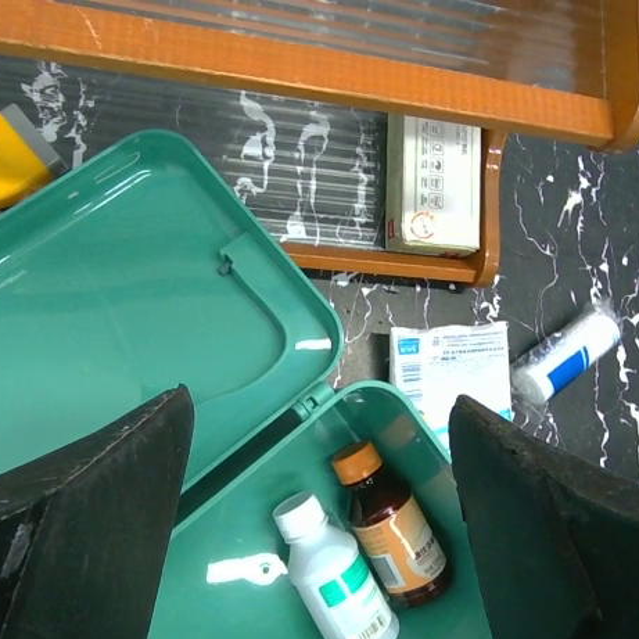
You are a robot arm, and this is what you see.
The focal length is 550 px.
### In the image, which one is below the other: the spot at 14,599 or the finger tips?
the spot at 14,599

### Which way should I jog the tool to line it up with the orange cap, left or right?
right

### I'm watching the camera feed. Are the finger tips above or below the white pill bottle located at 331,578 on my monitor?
above

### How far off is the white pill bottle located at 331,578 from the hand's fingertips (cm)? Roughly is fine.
20

